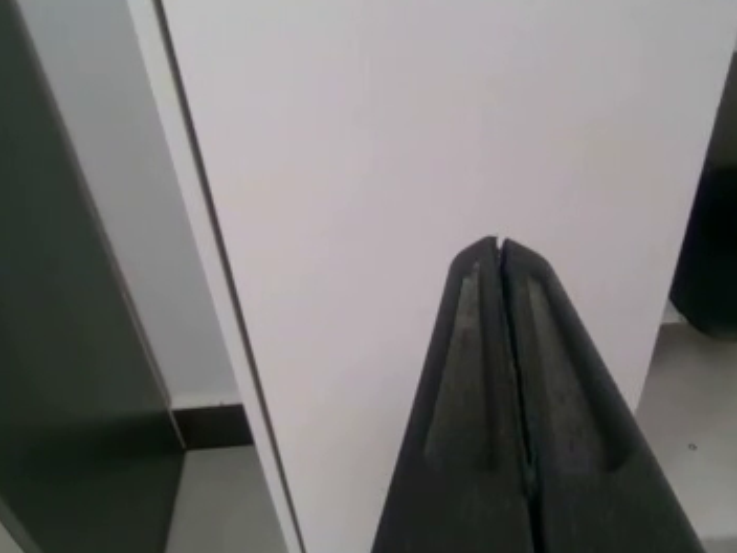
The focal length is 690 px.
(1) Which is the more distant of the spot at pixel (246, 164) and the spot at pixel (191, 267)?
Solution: spot at pixel (191, 267)
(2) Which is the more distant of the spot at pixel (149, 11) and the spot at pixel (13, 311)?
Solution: spot at pixel (13, 311)
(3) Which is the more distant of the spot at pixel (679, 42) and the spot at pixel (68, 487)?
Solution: spot at pixel (68, 487)
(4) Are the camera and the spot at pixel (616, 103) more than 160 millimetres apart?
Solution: Yes.
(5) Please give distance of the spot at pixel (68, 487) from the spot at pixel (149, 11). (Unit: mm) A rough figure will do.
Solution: 404
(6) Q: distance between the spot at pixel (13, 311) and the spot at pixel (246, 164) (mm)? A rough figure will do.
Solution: 269
